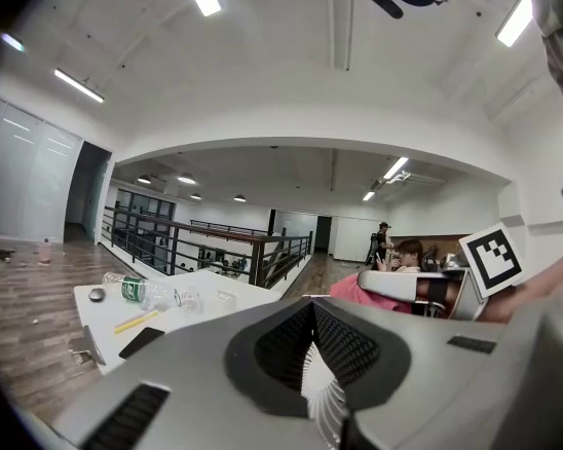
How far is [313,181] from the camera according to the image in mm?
5493

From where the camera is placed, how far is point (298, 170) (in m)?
5.035

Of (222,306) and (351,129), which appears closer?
(222,306)

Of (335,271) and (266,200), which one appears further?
(266,200)

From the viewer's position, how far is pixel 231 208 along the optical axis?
19.980 feet

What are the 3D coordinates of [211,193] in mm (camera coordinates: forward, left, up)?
(6200, 2938, 1269)

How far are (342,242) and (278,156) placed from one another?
12.281 feet

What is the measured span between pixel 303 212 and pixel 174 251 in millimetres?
4352

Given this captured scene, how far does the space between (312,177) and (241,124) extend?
402.3cm

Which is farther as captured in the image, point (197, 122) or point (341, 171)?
point (341, 171)

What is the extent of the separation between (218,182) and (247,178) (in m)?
1.221

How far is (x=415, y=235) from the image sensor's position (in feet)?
11.716

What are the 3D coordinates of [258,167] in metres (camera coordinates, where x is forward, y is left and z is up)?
(5.231, 0.841, 1.983)

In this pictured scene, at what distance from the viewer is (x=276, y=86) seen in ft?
5.382

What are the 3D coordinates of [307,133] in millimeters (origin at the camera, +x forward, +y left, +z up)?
(1471, -253, 982)

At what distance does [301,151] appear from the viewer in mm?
3854

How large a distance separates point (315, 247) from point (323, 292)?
3079mm

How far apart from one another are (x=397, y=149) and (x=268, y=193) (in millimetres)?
5020

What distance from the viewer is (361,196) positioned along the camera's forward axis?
514.2cm

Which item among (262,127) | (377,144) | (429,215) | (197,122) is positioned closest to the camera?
(377,144)

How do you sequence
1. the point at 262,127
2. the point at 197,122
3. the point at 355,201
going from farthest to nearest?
the point at 355,201 > the point at 197,122 > the point at 262,127

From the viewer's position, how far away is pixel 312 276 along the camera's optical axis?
11.939ft

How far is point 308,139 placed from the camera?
4.909 ft
